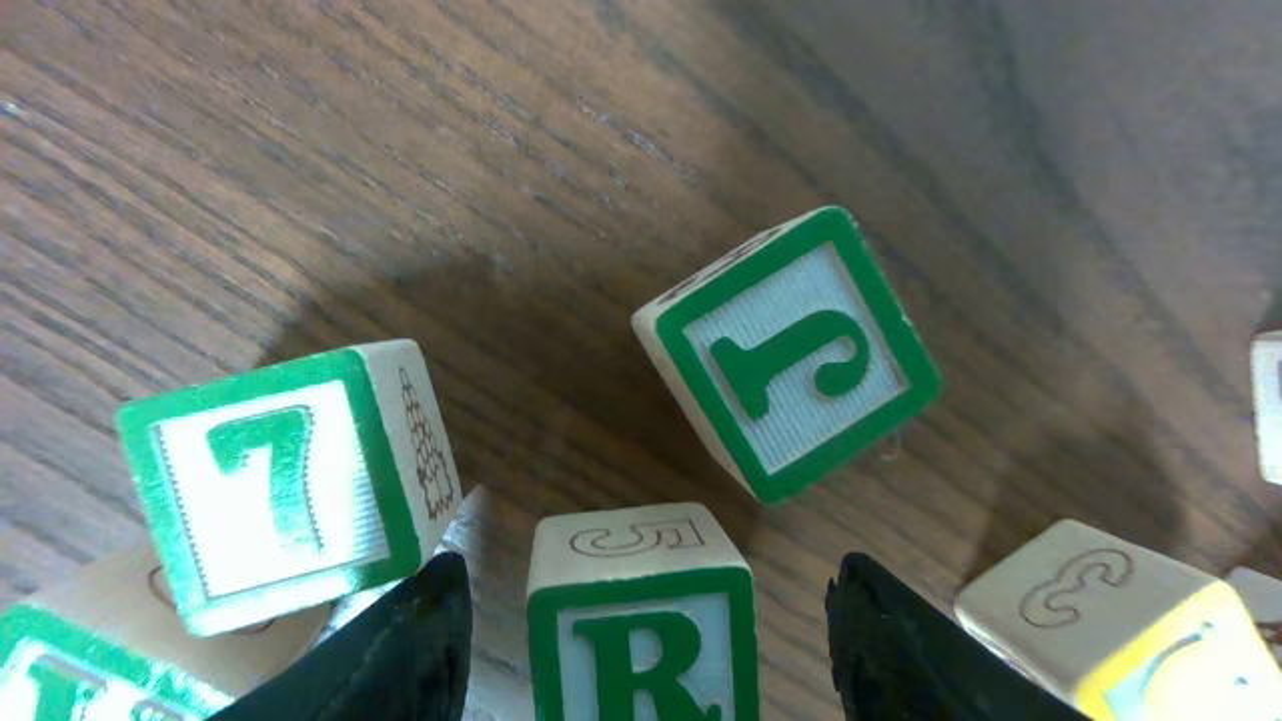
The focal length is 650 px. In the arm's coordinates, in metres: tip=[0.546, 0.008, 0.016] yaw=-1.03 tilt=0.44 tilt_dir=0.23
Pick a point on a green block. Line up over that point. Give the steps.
Green block: pixel (782, 341)
Spot straight below the gripper: (638, 591)
Offset right in the picture ≈ 0.016 m
Offset up in the picture ≈ 0.037 m
Picture right, in the arm's axes = (cos(yaw), sin(yaw)) = (cos(-1.03), sin(-1.03)) = (0.515, -0.857)
Picture up, in the arm's axes = (-sin(yaw), cos(yaw)) = (0.857, 0.515)
Move = offset right × picture right + offset up × picture up = 0.016 × (0.515, -0.857) + 0.037 × (0.857, 0.515) = (0.040, 0.005) m
Goal = tip + move = (0.546, 0.008) + (0.040, 0.005) = (0.586, 0.013) m
Distance to move = √(0.040² + 0.005²) = 0.040 m
Lined up before moving (within 0.02 m)? 0.040 ≥ 0.02, so no
